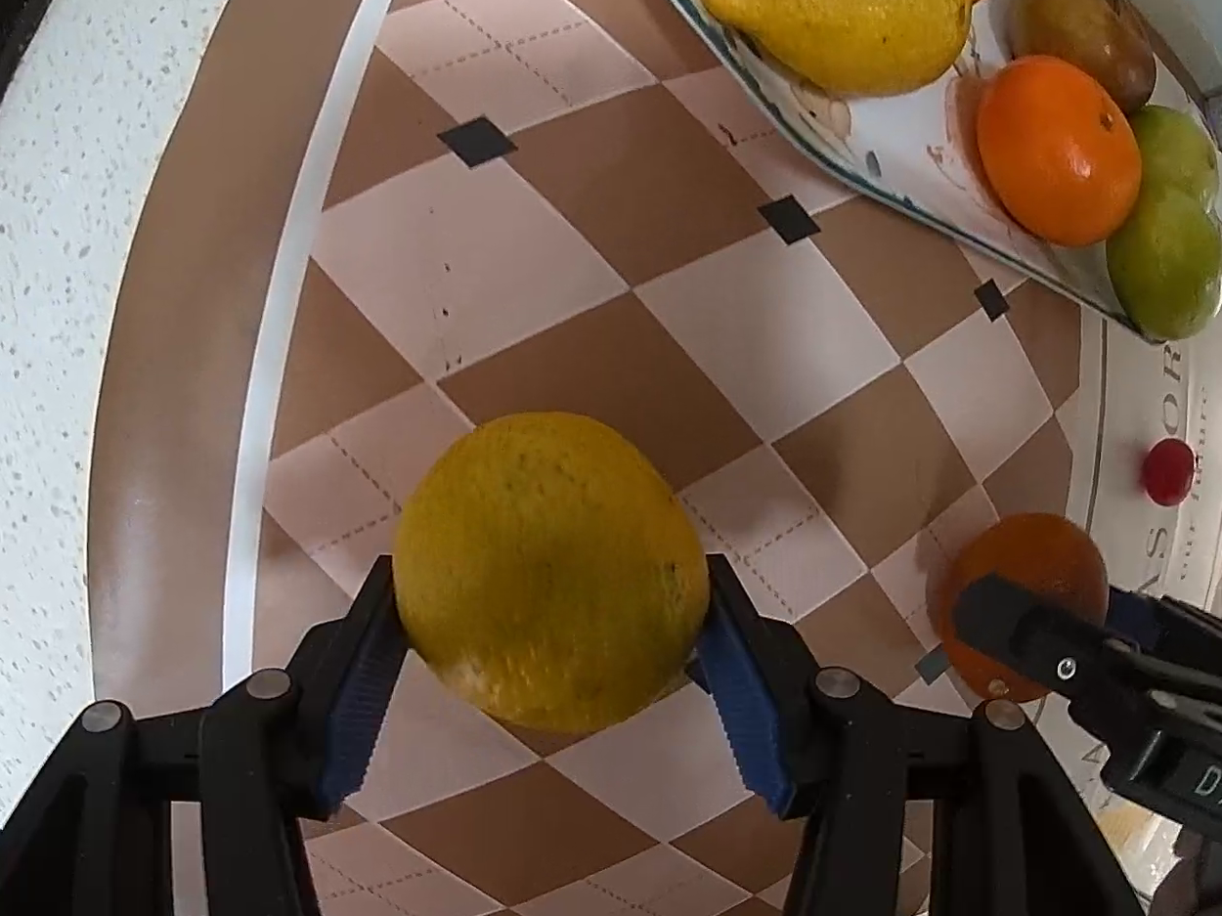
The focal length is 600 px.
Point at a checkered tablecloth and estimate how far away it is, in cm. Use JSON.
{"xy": [545, 252], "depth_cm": 14.4}
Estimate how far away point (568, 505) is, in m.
0.089
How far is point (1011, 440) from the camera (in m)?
0.159
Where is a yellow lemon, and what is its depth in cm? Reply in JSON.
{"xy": [549, 572], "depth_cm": 8.6}
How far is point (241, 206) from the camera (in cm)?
13.6
